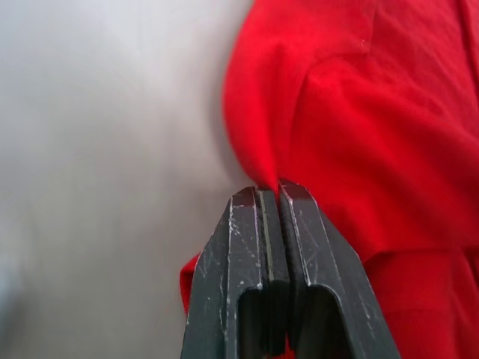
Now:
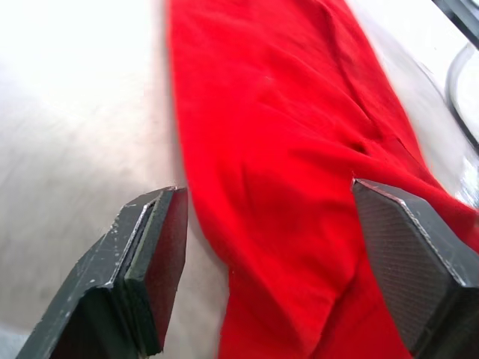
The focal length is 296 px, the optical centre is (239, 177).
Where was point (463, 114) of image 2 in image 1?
out of view
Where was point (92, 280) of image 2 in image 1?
on the gripper
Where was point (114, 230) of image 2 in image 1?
on the gripper
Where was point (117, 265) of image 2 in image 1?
on the gripper
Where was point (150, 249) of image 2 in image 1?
on the gripper
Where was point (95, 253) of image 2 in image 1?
on the gripper
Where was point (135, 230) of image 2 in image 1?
on the gripper
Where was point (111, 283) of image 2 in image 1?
on the gripper
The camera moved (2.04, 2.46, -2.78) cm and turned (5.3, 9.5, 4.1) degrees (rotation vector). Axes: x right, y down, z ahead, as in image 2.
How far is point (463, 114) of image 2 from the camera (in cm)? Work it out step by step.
Match in image 1: out of view, so can't triangulate
Depth by eye ≈ 33.2 cm
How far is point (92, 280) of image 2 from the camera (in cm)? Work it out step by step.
Match in image 1: it moves with the camera, so can't triangulate
Depth by eye ≈ 5.7 cm
